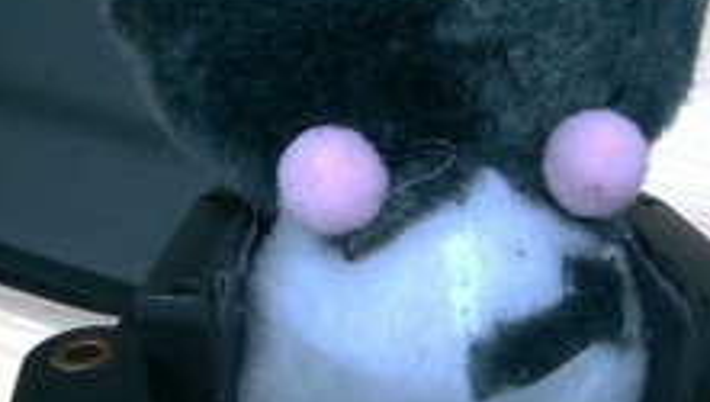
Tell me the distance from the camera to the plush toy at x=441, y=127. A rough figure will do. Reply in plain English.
It's 8 cm away.
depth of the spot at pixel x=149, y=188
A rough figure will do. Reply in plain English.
I'd say 27 cm.
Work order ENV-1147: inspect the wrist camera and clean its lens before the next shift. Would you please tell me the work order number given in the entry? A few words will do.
ENV-1147
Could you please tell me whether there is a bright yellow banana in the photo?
No, there isn't.
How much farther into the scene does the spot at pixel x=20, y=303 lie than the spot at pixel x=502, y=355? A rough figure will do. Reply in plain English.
About 19 cm further away.
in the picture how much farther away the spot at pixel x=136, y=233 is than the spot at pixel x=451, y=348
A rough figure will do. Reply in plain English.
19 cm.
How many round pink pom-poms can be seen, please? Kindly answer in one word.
Two
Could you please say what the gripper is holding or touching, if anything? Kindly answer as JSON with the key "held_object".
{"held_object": "dark and white plush toy"}
